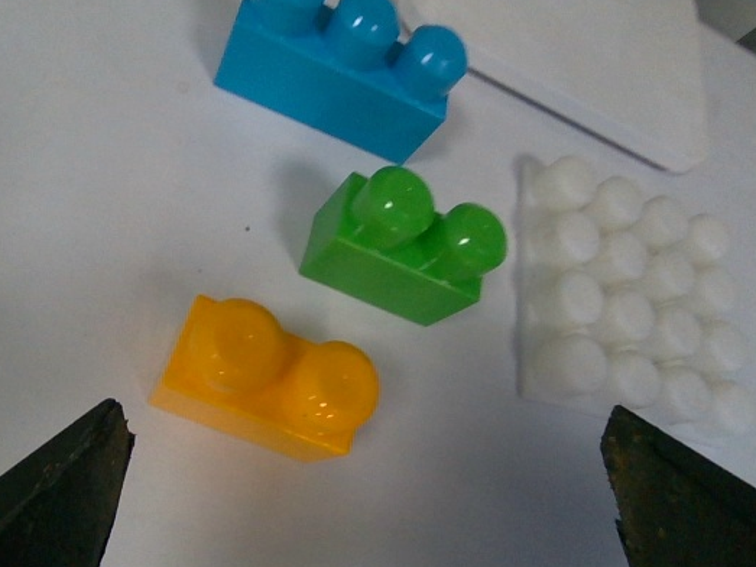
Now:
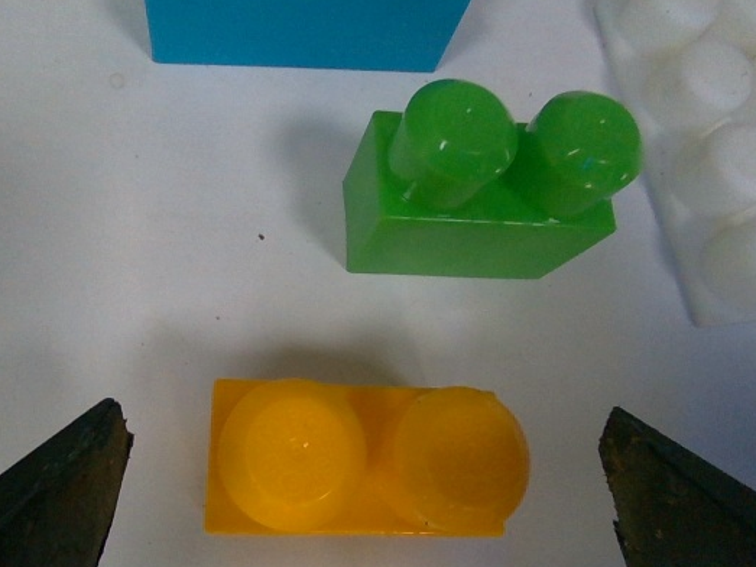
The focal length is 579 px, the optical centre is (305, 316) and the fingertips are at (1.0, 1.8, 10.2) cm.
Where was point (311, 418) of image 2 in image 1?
[258, 325]
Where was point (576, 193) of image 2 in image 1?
[459, 265]
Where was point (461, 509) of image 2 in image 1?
[329, 410]
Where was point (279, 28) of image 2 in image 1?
[308, 97]
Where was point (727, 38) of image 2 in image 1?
[594, 216]
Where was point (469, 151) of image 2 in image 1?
[402, 213]
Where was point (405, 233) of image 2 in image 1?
[346, 255]
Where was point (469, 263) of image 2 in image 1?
[380, 295]
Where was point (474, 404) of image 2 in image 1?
[354, 356]
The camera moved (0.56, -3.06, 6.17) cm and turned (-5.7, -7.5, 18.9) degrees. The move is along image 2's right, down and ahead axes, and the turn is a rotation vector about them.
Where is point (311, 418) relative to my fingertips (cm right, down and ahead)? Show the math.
Match in image 1: (258, 325)
Lens distortion: small
Corrected for the turn = (258, 325) rotated by (5.7, 7.5, -18.9) degrees = (329, 271)
Disparity in y = 271 - 418 = -147 px
Pixels from centre = 271 - 316 = -45 px
Depth = (focal length · move down - pixels from centre · move ahead) / disparity = (579 · (-3.06) - (-45) · 6.17) / (-147) = (-1771.74 - (-277.65)) / (-147) = -1494.09 / (-147) = 10.2 cm
Right of the camera = (x - centre x) · depth / focal length = (311 - 305) · 10.2 / 579 = 0.1 cm
Down from the camera = (y - centre y) · depth / focal length = (418 - 316) · 10.2 / 579 = 1.8 cm
From the fingertips = (right, down, depth) - fingertips = (0.1, 1.8, 10.2) - (1.0, 1.8, 10.2) = (-0.9, 0.0, 0.0) cm
Would the fingertips close on that exact spot? yes
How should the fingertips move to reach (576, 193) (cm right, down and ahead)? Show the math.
Match in image 1: (459, 265)
Lens distortion: small
Corrected for the turn = (459, 265) rotated by (5.7, 7.5, -18.9) degrees = (509, 140)
Disparity in x = 509 - 576 = -67 px
Pixels from centre = 509 - 305 = 204 px
Depth = (focal length · move right - pixels from centre · move ahead) / disparity = (579 · 0.56 - 204 · 6.17) / (-67) = (324.24 - 1258.68) / (-67) = -934.44 / (-67) = 13.9 cm
Right of the camera = (x - centre x) · depth / focal length = (576 - 305) · 13.9 / 579 = 6.5 cm
Down from the camera = (y - centre y) · depth / focal length = (193 - 316) · 13.9 / 579 = -3.0 cm
From the fingertips = (right, down, depth) - fingertips = (6.5, -3.0, 13.9) - (1.0, 1.8, 10.2) = (5.5, -4.8, 3.7) cm
Would the fingertips close on that exact spot? no
